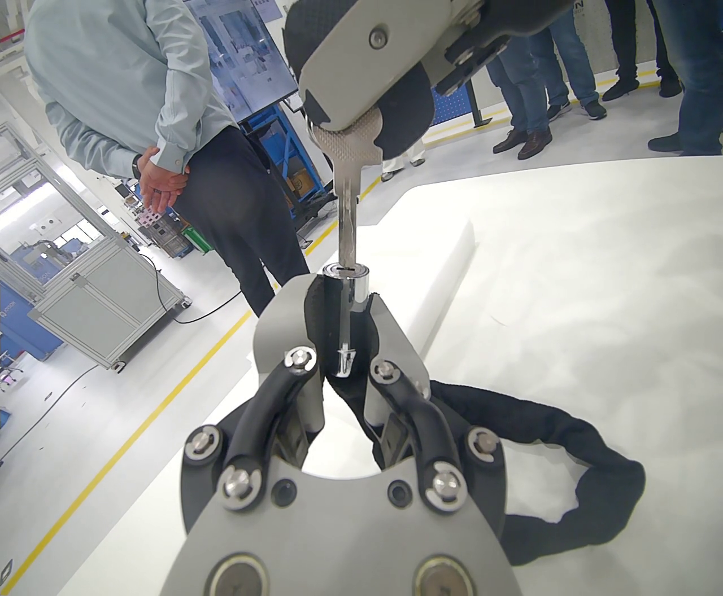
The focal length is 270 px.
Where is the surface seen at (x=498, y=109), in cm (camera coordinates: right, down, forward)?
(150.7, -191.0, 254.7)

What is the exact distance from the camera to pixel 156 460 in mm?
1355

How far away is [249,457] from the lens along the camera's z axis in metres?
0.064

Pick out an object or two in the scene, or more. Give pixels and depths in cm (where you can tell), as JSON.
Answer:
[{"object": "silver key", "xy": [347, 209], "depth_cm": 10.5}, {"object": "black fabric-sleeved cable lock", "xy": [566, 443]}]

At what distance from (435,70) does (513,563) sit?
0.839ft

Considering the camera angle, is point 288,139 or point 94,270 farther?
point 288,139

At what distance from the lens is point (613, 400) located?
189 millimetres

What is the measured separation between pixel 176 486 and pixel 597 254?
1.833ft

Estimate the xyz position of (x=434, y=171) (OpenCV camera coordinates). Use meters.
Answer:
(0.766, -1.145, 2.311)

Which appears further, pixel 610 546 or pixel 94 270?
pixel 94 270

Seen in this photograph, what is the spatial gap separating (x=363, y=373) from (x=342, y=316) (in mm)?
27

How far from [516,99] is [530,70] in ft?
0.740

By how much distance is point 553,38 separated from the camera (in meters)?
1.505

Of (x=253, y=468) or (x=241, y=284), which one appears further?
(x=241, y=284)

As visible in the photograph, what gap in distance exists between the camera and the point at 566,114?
1.905m

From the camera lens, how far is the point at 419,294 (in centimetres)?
31.4

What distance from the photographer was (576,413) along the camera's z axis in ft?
0.641

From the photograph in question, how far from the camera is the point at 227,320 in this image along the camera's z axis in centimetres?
217.1
